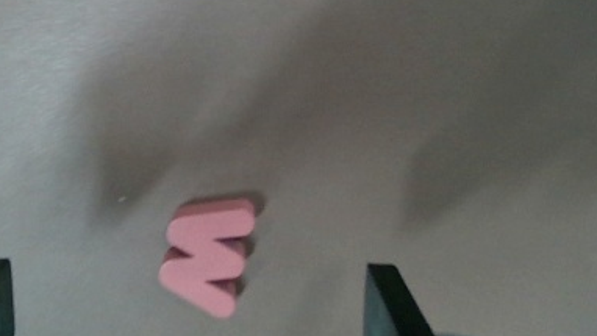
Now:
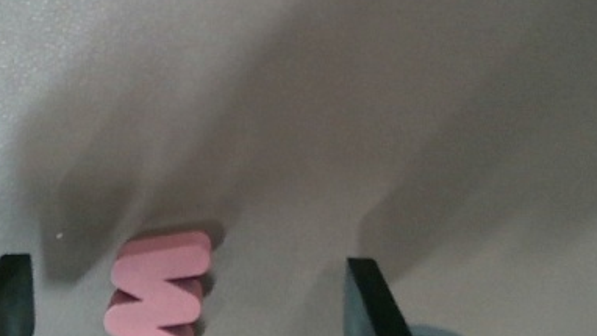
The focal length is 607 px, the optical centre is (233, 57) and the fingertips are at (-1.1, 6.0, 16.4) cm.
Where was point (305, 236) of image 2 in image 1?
[337, 206]
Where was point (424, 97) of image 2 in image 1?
[445, 85]
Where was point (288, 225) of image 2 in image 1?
[322, 196]
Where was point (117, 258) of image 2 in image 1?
[173, 219]
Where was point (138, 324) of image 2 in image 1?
[188, 278]
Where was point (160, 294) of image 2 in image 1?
[209, 252]
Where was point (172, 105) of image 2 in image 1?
[223, 87]
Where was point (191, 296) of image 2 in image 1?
[236, 254]
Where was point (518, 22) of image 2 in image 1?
[529, 21]
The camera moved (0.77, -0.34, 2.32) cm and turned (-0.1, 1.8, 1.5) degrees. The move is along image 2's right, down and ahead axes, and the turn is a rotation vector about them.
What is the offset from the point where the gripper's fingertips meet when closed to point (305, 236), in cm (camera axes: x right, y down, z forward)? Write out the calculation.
In image 1: (337, 206)
Lens distortion: small
Without the rotation = (337, 206) rotated by (0.1, -1.8, -1.5) degrees = (321, 202)
Parallax in y = 202 − 236 = -34 px
Pixels from centre = 202 − 57 = 145 px
Depth = (focal length × move down − pixels from centre × move ahead) ÷ parallax = (607 × (-0.34) − 145 × 2.32) ÷ (-34) = (-206.38 − 336.4) ÷ (-34) = -542.78 ÷ (-34) = 16.0 cm
Right of the camera = (x − centre x) × depth ÷ focal length = (305 − 233) × 16.0 ÷ 607 = 1.9 cm
Down from the camera = (y − centre y) × depth ÷ focal length = (236 − 57) × 16.0 ÷ 607 = 4.7 cm
From the fingertips = (right, down, depth) − fingertips = (1.9, 4.7, 16.0) − (-1.1, 6.0, 16.4) = (3.0, -1.3, -0.4) cm
Is that point where the fingertips would close? maybe
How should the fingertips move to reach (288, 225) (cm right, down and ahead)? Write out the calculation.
In image 1: (322, 196)
Lens distortion: small
Without the rotation = (322, 196) rotated by (0.1, -1.8, -1.5) degrees = (306, 192)
Parallax in y = 192 − 225 = -33 px
Pixels from centre = 192 − 57 = 135 px
Depth = (focal length × move down − pixels from centre × move ahead) ÷ parallax = (607 × (-0.34) − 135 × 2.32) ÷ (-33) = (-206.38 − 313.2) ÷ (-33) = -519.58 ÷ (-33) = 15.7 cm
Right of the camera = (x − centre x) × depth ÷ focal length = (288 − 233) × 15.7 ÷ 607 = 1.4 cm
Down from the camera = (y − centre y) × depth ÷ focal length = (225 − 57) × 15.7 ÷ 607 = 4.3 cm
From the fingertips = (right, down, depth) − fingertips = (1.4, 4.3, 15.7) − (-1.1, 6.0, 16.4) = (2.5, -1.7, -0.7) cm
Is that point where the fingertips would close? maybe
